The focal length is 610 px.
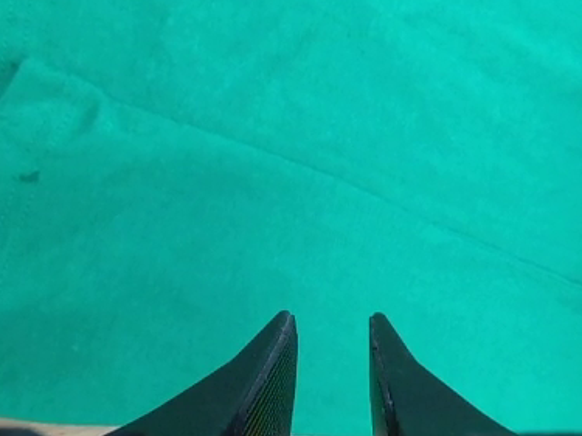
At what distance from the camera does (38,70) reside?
22.1 cm

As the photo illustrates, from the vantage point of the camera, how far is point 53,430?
23.1 centimetres

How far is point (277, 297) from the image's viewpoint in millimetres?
266

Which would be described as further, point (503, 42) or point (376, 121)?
point (503, 42)

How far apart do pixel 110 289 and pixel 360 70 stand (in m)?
0.147

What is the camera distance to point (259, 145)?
264 mm

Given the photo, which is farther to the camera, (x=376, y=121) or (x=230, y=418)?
(x=376, y=121)

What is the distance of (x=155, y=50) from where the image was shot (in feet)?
0.809

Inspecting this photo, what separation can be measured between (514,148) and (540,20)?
7.5cm

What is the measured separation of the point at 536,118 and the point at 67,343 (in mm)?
262

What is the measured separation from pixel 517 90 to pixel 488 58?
26 millimetres

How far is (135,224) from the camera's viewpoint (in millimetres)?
242

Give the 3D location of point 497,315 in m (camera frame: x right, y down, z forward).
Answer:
(0.112, 0.053, 0.317)

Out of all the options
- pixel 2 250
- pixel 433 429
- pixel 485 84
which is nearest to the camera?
pixel 433 429

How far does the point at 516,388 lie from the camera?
1.057 feet

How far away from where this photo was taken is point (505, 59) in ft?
1.056

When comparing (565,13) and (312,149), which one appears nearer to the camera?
(312,149)

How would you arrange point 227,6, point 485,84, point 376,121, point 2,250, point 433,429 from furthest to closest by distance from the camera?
point 485,84 → point 376,121 → point 227,6 → point 2,250 → point 433,429

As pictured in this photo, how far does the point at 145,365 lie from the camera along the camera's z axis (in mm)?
242

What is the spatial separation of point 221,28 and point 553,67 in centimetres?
19.5

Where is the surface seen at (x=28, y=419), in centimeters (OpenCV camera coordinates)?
(-9.4, 7.3, 22.4)

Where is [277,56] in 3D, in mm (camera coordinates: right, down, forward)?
(-5, -69, 267)

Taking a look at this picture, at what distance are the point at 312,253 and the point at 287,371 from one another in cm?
15.2
